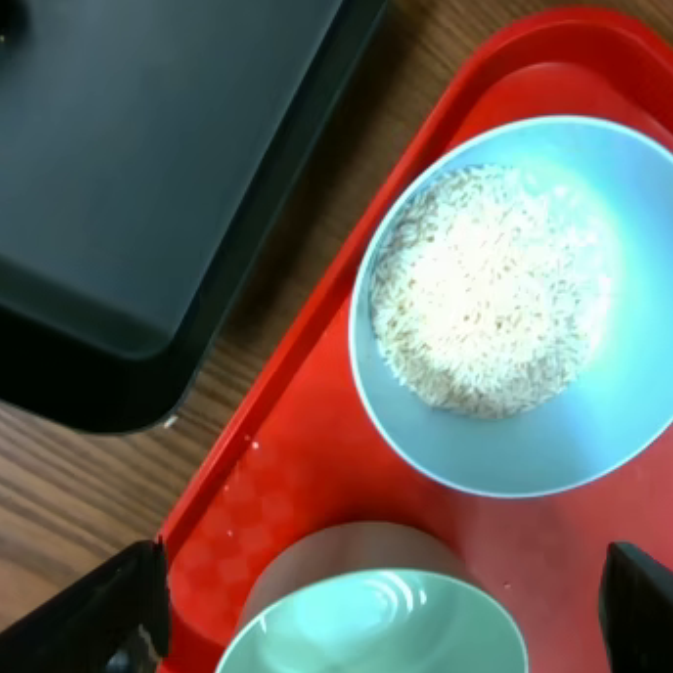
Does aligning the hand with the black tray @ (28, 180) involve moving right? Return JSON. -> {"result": false}
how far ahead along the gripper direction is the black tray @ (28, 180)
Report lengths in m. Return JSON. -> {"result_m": 0.131}
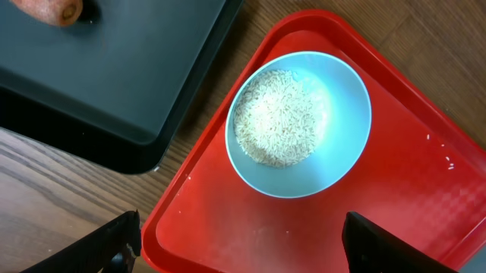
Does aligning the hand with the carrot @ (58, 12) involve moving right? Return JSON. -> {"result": false}
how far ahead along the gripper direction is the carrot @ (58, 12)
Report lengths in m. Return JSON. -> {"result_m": 0.098}
